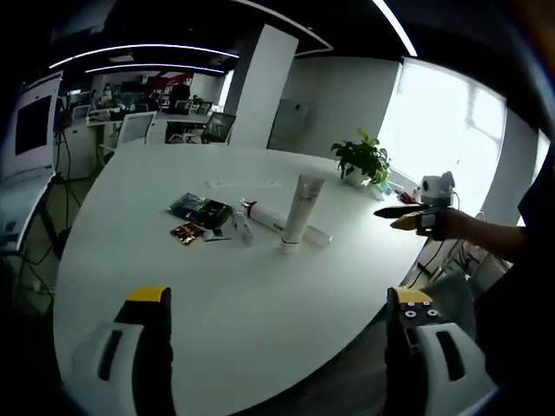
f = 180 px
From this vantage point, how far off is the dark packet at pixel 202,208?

about 45.9 cm

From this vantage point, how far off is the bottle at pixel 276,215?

about 47.0 cm

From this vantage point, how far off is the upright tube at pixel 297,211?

about 35.8 cm

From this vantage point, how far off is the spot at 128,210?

about 35.6 cm

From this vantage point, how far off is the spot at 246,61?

about 224.4 cm

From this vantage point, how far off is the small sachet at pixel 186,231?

about 37.2 cm

